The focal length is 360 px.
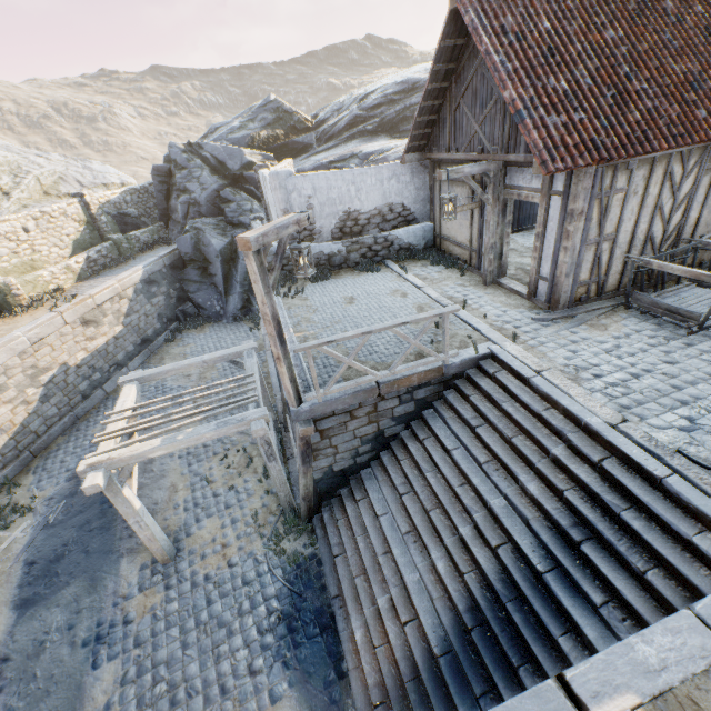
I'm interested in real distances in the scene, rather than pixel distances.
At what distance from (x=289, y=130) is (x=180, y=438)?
81.9 feet

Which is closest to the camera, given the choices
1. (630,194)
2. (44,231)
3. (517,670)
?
(517,670)

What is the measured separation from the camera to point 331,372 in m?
7.10

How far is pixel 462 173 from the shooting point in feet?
25.8

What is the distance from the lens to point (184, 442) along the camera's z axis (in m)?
6.35

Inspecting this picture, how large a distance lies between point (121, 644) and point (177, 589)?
3.64 feet

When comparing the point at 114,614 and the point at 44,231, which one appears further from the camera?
the point at 44,231

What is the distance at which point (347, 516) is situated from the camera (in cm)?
744

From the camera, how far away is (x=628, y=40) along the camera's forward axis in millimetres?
7117

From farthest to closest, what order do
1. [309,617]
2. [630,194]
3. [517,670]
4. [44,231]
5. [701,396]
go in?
1. [44,231]
2. [630,194]
3. [309,617]
4. [701,396]
5. [517,670]

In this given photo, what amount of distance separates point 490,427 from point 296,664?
5139 millimetres

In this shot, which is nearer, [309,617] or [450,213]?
[309,617]

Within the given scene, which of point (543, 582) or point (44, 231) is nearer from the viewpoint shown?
point (543, 582)

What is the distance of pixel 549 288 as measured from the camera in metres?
7.82

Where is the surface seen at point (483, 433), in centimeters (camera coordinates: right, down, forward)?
(223, 136, 619)

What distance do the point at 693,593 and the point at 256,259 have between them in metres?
6.30

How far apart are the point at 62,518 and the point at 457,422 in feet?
33.0

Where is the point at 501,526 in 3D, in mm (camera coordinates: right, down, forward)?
(2162, 2524, 5262)

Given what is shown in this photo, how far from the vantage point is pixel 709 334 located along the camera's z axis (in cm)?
651

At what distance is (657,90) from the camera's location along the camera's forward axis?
6.77m

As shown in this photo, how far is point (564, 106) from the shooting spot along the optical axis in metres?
6.40

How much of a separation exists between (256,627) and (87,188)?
87.7 ft

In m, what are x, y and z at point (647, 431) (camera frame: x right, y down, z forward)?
(4.01, 1.05, 4.89)
